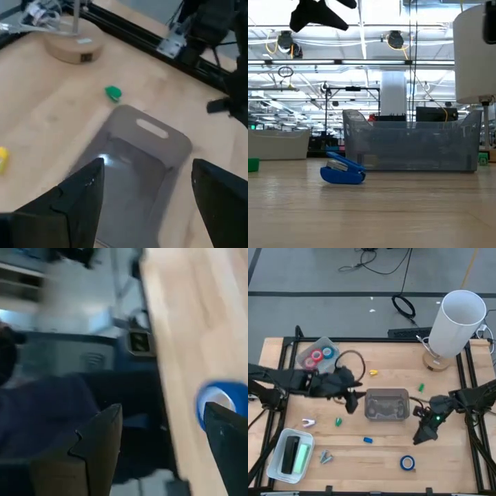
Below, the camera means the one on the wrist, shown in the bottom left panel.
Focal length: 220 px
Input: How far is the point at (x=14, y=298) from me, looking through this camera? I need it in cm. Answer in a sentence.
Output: The distance from the camera to the point at (x=14, y=298) is 435.0 centimeters.
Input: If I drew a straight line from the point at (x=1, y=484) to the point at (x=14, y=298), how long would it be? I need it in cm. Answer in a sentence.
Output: The vector from the point at (x=1, y=484) to the point at (x=14, y=298) has a length of 497.7 centimeters.
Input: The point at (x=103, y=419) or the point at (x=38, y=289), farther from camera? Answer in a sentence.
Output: As for the point at (x=103, y=419) and the point at (x=38, y=289), the farther away is the point at (x=38, y=289).
